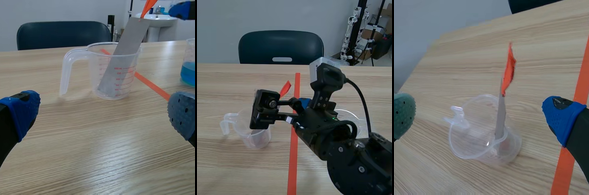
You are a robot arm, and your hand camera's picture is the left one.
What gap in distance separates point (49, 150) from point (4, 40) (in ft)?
4.92

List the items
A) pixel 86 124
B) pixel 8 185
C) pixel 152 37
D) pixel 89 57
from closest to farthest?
pixel 8 185
pixel 86 124
pixel 89 57
pixel 152 37

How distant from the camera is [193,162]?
18.7 centimetres

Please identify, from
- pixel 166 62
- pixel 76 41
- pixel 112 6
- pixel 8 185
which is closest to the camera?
pixel 8 185

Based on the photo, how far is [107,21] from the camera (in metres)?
1.84

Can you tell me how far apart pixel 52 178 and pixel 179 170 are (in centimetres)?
13.7

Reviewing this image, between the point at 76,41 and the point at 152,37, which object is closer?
the point at 76,41

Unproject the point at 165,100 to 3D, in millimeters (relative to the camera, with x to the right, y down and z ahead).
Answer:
(125, 7, 303)

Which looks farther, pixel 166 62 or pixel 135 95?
pixel 166 62

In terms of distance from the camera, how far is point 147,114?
265 millimetres

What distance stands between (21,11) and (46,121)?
4.724 feet

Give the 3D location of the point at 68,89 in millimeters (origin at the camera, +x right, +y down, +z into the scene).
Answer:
(-59, -17, 328)

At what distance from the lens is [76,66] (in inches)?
17.61

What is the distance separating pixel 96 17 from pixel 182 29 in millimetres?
1463

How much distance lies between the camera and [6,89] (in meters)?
0.32

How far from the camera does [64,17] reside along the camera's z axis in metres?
1.51

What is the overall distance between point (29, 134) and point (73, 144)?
0.06 metres

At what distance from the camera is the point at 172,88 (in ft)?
1.14

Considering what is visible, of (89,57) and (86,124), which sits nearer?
(86,124)

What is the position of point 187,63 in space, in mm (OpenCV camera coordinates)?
(195, -72, 355)

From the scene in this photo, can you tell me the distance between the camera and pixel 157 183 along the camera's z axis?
16.2 centimetres

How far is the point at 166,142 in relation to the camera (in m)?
0.21

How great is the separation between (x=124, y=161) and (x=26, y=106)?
0.13m
